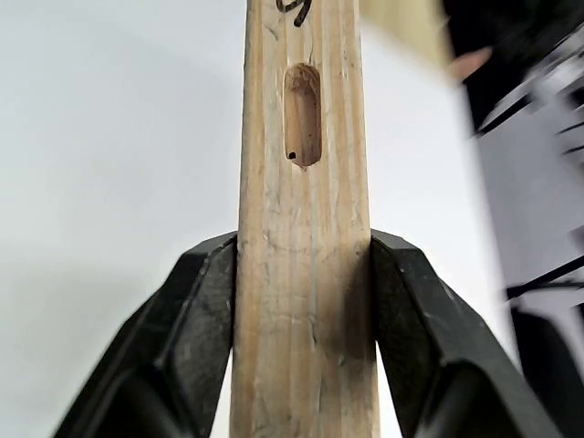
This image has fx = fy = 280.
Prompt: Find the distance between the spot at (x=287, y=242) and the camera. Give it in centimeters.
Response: Around 7.8 cm.

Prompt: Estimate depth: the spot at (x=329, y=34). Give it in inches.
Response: I'd estimate 3.8 in.

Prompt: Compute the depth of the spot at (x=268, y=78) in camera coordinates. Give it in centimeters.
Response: Close to 9.1 cm.

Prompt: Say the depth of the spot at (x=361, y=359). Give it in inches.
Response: Somewhere near 3.0 in.

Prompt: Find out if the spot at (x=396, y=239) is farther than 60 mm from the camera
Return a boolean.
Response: True

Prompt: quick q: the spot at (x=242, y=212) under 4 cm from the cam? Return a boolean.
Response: False

